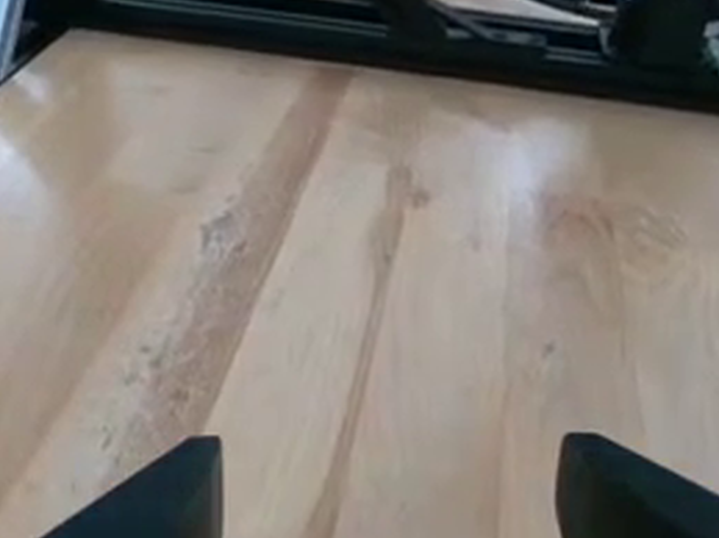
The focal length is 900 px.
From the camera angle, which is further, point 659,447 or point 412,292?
point 412,292

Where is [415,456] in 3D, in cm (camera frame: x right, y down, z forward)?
(1.7, 5.9, 28.5)

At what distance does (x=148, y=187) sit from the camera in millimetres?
412

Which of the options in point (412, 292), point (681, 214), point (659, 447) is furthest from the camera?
point (681, 214)

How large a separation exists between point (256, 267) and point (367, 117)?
0.533 ft

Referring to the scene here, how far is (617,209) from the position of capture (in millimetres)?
436

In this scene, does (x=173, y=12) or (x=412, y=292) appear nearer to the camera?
(x=412, y=292)

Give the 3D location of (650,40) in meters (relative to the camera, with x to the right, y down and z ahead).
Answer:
(0.165, -0.130, 0.537)

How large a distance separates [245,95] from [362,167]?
0.331ft

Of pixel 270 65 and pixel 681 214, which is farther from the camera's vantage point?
pixel 270 65

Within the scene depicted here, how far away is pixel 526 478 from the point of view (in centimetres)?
28.1

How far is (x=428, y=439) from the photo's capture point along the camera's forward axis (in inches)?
11.47

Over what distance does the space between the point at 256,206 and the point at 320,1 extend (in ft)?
0.749

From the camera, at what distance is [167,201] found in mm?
404

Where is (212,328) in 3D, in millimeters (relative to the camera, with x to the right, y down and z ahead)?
(-54, 22, 330)

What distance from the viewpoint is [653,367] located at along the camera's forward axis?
13.21 inches

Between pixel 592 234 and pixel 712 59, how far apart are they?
0.657ft

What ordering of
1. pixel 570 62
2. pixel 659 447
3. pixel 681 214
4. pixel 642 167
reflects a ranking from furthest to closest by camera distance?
pixel 570 62
pixel 642 167
pixel 681 214
pixel 659 447

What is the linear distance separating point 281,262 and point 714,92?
12.06 inches

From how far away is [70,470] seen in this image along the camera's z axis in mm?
264

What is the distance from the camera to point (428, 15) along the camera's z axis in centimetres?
54.7

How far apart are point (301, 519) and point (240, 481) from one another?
0.91 inches

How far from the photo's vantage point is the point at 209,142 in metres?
0.456
